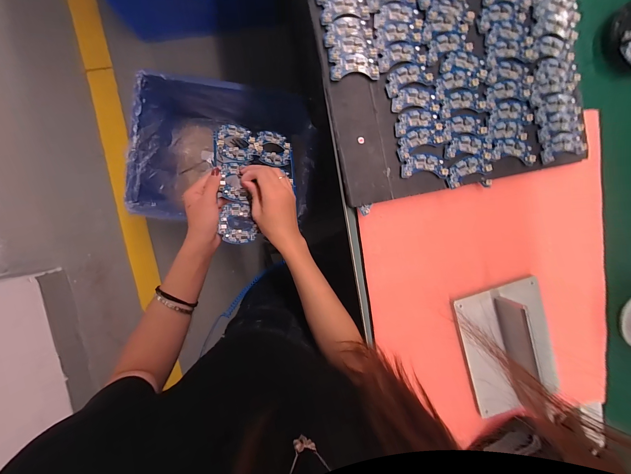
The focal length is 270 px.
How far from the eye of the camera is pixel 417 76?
37.6cm

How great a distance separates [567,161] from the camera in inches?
16.08

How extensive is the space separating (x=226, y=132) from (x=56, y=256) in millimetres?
1093

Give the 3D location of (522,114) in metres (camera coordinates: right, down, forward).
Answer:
(0.294, -0.174, 0.388)

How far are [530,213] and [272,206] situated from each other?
0.409m

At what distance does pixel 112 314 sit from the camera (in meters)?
1.129

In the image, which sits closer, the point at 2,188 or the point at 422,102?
the point at 422,102

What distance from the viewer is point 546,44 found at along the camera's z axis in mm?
384

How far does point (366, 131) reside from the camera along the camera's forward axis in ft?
1.259

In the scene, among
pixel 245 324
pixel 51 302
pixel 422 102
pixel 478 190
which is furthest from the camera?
pixel 51 302

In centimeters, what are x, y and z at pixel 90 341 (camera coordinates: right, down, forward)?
(-88.7, 41.3, 107.8)

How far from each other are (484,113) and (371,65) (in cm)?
17.3

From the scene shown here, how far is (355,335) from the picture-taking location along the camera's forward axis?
422mm

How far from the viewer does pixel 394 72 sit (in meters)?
0.376

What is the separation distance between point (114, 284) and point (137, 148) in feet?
2.138

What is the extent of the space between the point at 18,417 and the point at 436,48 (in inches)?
54.57

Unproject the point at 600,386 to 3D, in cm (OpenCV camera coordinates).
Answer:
(49.0, 25.8, 47.0)

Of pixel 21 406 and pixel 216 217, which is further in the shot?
pixel 21 406

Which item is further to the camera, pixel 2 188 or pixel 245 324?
pixel 2 188

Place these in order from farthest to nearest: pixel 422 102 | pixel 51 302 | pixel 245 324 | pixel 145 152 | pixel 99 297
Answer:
pixel 99 297, pixel 51 302, pixel 145 152, pixel 245 324, pixel 422 102

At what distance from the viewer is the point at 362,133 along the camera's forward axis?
15.07 inches

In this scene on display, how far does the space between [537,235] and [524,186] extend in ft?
0.275

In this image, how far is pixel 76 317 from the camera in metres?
1.046
